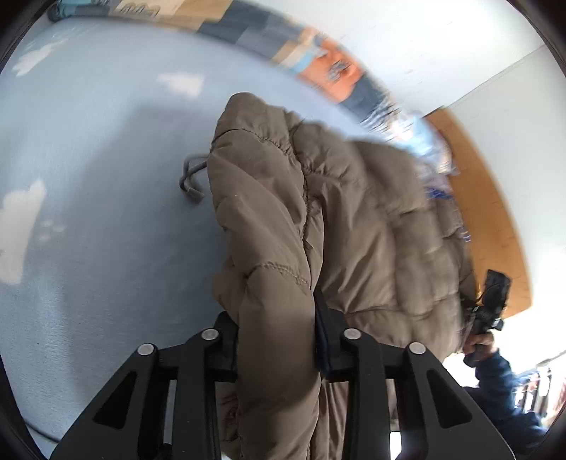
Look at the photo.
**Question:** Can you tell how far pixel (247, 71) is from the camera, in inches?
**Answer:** 14.4

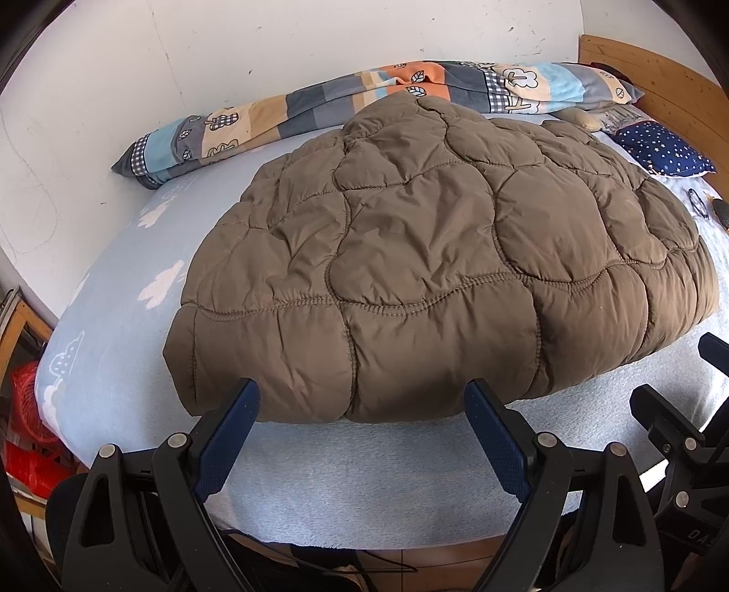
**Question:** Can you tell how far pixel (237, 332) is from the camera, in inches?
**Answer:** 5.8

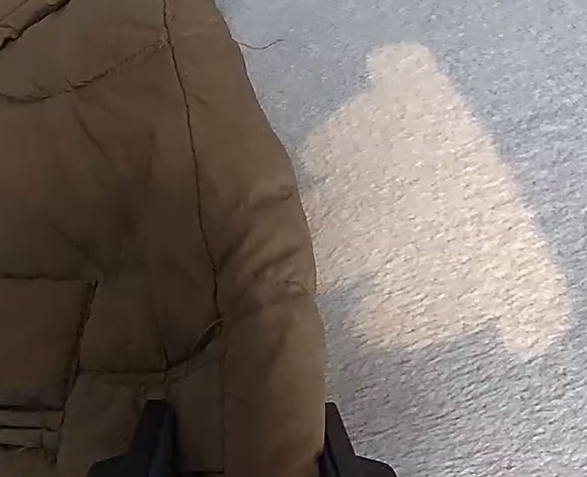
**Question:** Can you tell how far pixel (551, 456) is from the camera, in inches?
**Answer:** 4.2

